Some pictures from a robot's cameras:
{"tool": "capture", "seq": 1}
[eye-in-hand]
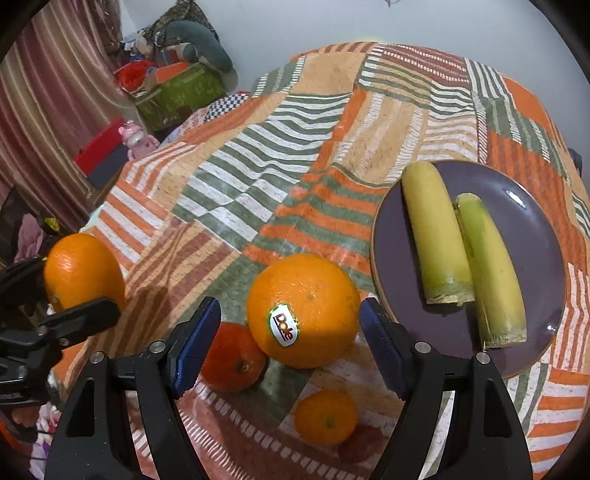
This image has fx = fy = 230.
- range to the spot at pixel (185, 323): 3.4 in
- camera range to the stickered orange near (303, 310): 4.2 in
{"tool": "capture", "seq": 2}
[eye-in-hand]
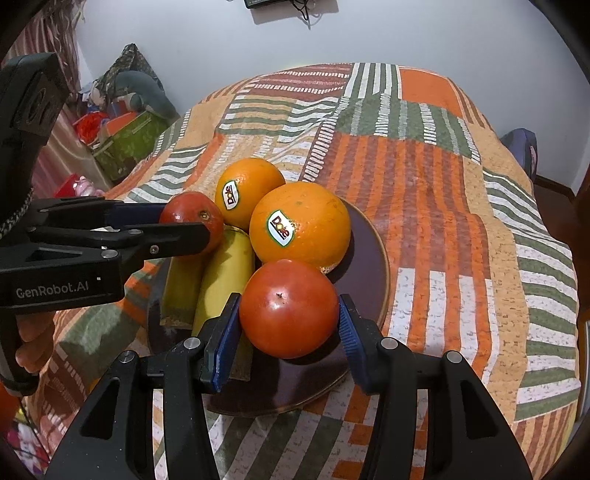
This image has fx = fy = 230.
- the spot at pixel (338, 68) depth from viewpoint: 14.7 in
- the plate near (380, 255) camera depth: 5.5 in
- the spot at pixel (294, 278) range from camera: 4.0 in
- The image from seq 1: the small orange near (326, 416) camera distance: 3.5 in
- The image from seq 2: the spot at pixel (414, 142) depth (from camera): 8.9 in
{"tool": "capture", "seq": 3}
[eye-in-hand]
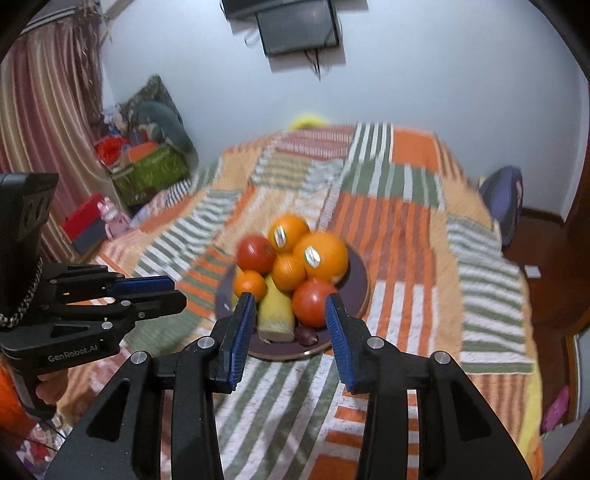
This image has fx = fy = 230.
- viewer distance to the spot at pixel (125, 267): 14.4 in
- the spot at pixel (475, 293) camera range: 8.2 in
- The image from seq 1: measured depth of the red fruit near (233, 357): 4.6 in
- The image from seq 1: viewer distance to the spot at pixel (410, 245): 6.0 in
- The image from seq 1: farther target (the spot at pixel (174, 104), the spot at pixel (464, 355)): The spot at pixel (174, 104)
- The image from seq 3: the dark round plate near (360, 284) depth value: 9.8 in
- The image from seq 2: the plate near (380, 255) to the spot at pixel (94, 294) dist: 6.0 in
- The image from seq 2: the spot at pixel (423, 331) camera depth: 4.5 in
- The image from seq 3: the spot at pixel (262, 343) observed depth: 9.1 in
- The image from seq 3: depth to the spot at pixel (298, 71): 38.3 in
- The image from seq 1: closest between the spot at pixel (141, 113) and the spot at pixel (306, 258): The spot at pixel (306, 258)
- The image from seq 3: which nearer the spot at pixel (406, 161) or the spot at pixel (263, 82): The spot at pixel (406, 161)
